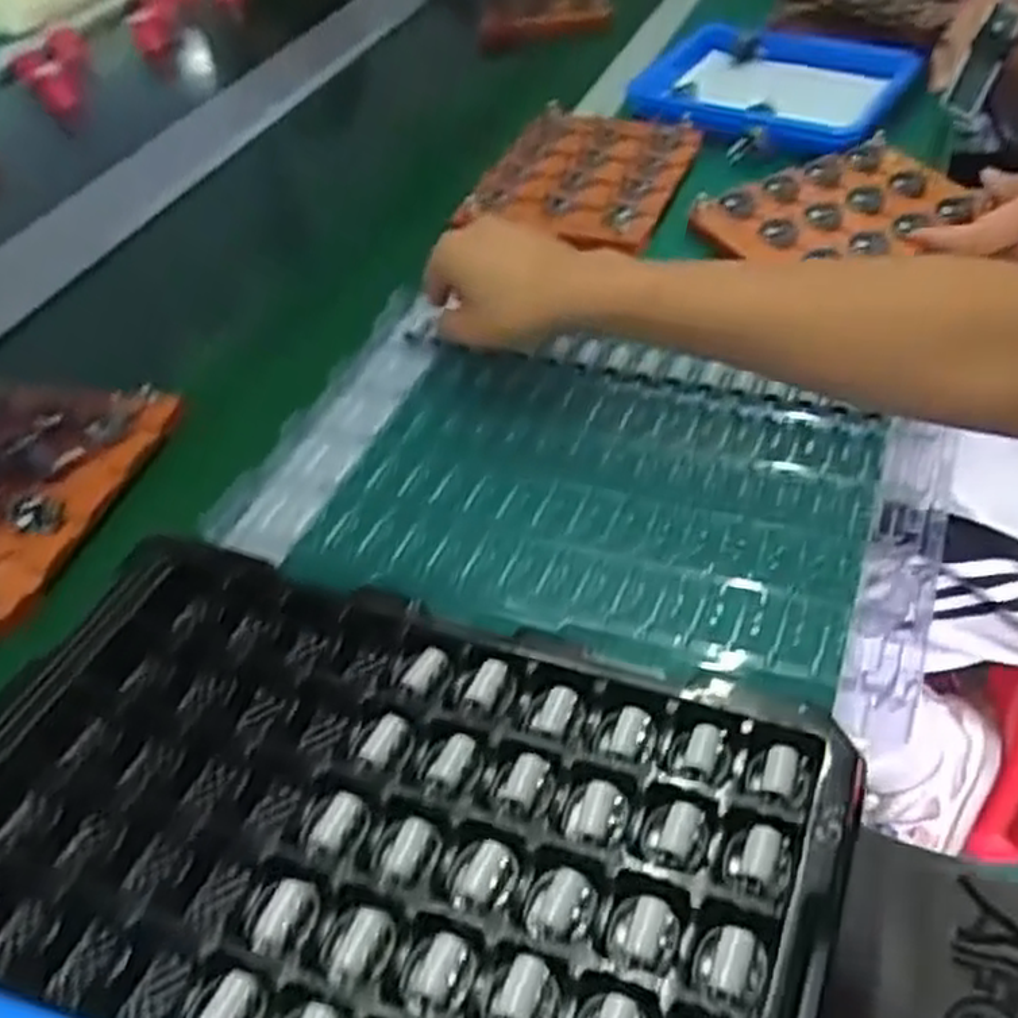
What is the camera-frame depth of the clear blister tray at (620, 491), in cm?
53.7
